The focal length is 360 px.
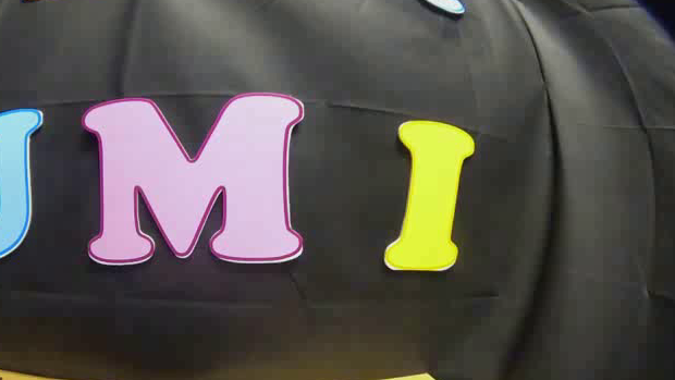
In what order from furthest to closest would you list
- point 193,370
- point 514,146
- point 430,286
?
1. point 514,146
2. point 430,286
3. point 193,370

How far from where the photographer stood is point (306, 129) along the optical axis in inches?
22.23

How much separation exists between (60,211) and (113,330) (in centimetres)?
26.4

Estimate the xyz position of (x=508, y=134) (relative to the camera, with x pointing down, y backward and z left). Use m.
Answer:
(-0.163, -0.737, -0.404)

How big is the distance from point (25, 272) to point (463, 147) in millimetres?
861

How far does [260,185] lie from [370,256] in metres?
0.237

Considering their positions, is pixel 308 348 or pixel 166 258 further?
pixel 308 348

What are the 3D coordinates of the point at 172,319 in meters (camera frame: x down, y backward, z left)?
(0.246, -0.502, 0.274)

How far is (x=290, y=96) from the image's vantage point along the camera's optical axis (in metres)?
0.561

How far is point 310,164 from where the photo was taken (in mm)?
565

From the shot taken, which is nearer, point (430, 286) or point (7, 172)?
point (7, 172)

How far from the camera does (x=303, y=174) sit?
0.561 m

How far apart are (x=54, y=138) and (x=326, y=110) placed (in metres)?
0.449

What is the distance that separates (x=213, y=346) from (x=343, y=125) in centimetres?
49.7

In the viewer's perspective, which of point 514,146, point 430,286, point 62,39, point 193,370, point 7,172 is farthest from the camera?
point 514,146

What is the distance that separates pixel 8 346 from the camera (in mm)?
395

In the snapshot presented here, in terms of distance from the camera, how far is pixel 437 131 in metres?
0.654

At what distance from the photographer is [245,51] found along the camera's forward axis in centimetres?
54.5

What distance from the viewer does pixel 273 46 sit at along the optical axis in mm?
563

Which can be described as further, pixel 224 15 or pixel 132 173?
pixel 224 15

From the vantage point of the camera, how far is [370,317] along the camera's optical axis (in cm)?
61.9

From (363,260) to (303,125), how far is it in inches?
10.88

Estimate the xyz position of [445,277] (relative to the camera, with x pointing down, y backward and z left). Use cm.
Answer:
(18.2, -66.6, -22.6)
